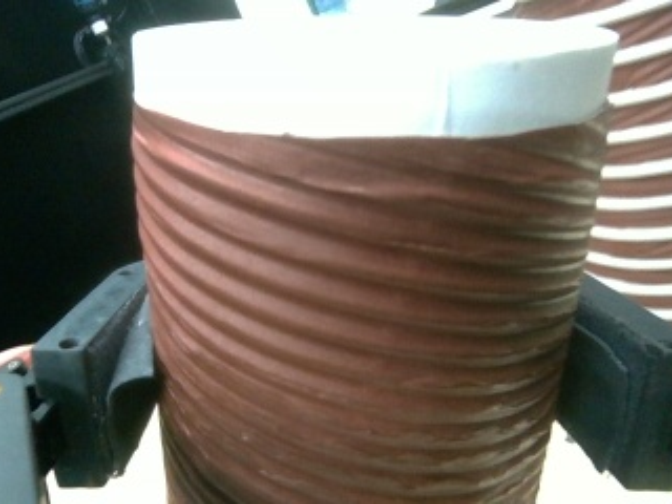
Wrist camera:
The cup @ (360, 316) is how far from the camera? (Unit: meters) 0.052 meters.
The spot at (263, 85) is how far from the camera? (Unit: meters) 0.044 meters.
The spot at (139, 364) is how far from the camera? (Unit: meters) 0.068 meters.
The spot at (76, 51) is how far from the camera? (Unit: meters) 1.188 meters.
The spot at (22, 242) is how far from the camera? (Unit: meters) 1.141 meters.
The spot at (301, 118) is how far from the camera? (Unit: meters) 0.045 meters.
